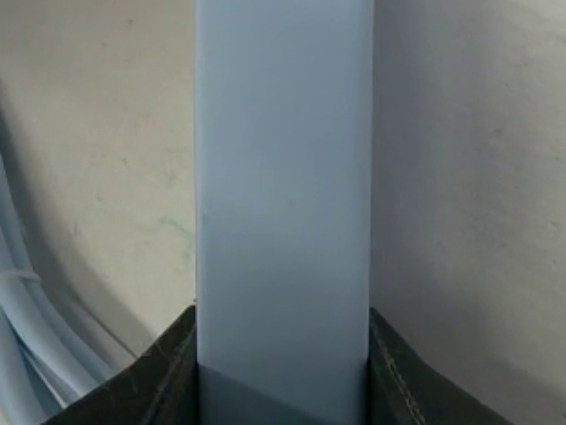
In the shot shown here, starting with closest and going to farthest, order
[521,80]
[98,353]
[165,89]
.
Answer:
[521,80] → [165,89] → [98,353]

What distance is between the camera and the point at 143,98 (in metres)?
0.178

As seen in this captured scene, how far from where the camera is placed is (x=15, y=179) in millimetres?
207

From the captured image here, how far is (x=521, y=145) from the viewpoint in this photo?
0.429 ft

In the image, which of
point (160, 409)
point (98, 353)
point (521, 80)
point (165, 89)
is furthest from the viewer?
point (98, 353)

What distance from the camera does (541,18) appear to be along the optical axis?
127 mm

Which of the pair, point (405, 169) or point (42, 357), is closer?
point (405, 169)

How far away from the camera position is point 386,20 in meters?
0.143

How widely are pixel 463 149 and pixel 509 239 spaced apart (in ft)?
0.063

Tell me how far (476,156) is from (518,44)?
2.2 cm

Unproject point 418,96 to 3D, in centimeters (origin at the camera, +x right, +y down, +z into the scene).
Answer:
(2.7, -2.3, 14.0)

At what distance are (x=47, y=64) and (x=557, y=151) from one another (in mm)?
135

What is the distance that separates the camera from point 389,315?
0.486ft

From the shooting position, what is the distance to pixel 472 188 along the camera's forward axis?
0.136 m

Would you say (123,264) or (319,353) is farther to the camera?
(123,264)

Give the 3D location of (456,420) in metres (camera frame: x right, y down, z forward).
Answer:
(0.021, 0.025, 0.085)

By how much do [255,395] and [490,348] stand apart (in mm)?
53

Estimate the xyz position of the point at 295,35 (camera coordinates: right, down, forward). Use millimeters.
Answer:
(2, -26, 106)

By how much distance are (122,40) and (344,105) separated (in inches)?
3.66

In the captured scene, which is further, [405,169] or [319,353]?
[405,169]

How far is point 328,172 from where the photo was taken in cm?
10.7

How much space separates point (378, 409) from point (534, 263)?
0.153 ft

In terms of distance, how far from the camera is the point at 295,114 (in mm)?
106
